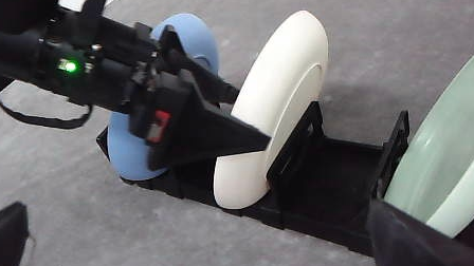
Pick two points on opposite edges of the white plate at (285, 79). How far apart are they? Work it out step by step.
Physical size ≈ 18.1 cm
Edge pixels: (218, 204), (318, 20)
Apparent size = √((318 - 218)² + (204 - 20)²) = 209 px
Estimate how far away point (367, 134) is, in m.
0.529
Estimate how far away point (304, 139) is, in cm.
51.8
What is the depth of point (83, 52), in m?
0.325
